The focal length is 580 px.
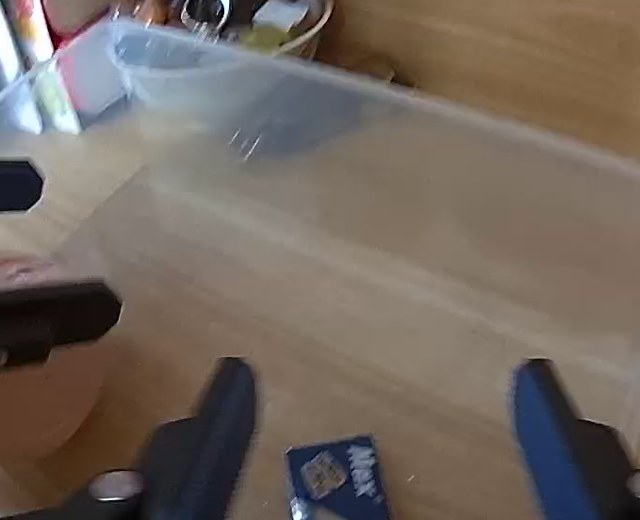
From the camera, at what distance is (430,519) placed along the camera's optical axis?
0.16 meters

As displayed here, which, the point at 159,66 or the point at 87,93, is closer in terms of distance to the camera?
the point at 159,66

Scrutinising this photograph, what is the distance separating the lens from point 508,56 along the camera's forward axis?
25.4 centimetres

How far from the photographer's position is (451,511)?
161 mm

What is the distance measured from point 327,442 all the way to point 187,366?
57mm

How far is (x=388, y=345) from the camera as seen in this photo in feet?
0.66

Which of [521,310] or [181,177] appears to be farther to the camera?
[181,177]

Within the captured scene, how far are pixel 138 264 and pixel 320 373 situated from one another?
0.09 meters

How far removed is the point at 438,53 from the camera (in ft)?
0.90

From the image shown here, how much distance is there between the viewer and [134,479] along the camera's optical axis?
3.12 inches

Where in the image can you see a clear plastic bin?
(485, 144)

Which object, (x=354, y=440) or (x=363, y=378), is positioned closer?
(x=354, y=440)

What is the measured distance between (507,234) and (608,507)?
12.3 centimetres

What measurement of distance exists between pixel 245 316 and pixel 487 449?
97 millimetres

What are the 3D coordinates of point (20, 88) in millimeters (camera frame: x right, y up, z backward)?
(-116, 63, -196)

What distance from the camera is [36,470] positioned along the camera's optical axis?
175 millimetres

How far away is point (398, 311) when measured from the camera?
0.21 meters

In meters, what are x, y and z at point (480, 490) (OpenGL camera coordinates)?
(0.048, -0.071, -0.164)
